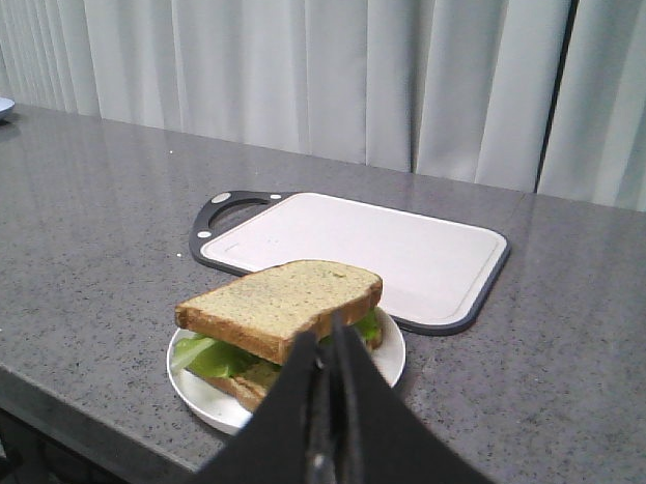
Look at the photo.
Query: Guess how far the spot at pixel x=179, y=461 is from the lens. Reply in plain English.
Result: About 32.7 cm.
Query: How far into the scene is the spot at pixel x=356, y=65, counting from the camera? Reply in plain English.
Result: Somewhere near 82.6 cm.
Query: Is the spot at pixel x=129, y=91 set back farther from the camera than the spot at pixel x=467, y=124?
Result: Yep.
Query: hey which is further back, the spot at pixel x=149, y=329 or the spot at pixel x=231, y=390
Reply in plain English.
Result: The spot at pixel x=149, y=329 is the more distant one.
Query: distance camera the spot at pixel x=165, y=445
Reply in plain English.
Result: Maybe 33.8 cm.
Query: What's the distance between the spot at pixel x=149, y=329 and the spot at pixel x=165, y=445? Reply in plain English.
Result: Best guess: 13.7 cm.
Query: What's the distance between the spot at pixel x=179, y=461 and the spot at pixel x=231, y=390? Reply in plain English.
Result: It comes to 5.6 cm.
